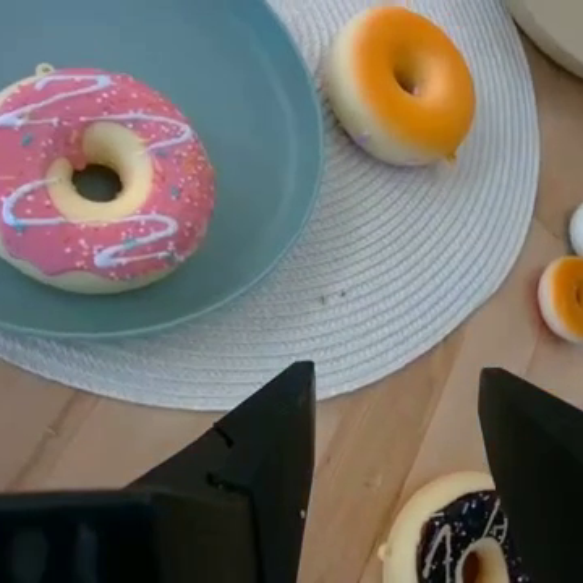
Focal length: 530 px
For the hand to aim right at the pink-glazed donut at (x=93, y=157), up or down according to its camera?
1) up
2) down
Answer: 1
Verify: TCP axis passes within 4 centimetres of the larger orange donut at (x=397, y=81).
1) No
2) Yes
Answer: 1
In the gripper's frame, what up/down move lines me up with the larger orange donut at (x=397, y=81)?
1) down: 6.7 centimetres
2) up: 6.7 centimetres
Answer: 2
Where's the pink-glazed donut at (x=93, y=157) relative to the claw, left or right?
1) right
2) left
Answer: 2
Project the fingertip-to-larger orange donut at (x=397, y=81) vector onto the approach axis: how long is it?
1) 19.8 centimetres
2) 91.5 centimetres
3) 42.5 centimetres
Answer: 1
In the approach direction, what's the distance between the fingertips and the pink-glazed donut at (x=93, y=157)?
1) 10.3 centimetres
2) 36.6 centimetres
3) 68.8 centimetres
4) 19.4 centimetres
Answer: 1
